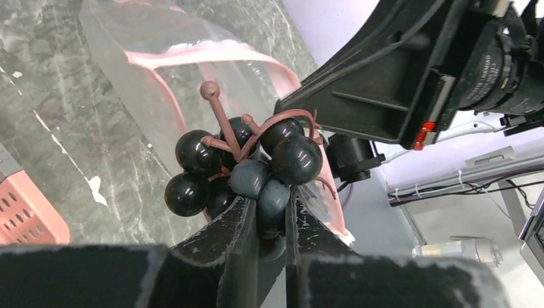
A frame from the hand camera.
<question>Which is at a greater distance from the camera, the spot at 116,153 or the spot at 326,48?</question>
<answer>It would be the spot at 326,48.</answer>
<question>What's farther from the viewpoint: the spot at 490,259 or the spot at 32,111?</question>
<answer>The more distant is the spot at 490,259.</answer>
<question>Camera-to-spot at 420,185 range?</question>
<answer>Roughly 81.4 centimetres.</answer>
<question>From this vantage point, how far off is the spot at 358,160?</question>
<answer>It's roughly 51.4 centimetres from the lens.</answer>
<question>Distance of the spot at 541,36 from the lens?</question>
<answer>The camera is 19.4 centimetres from the spot at 541,36.</answer>
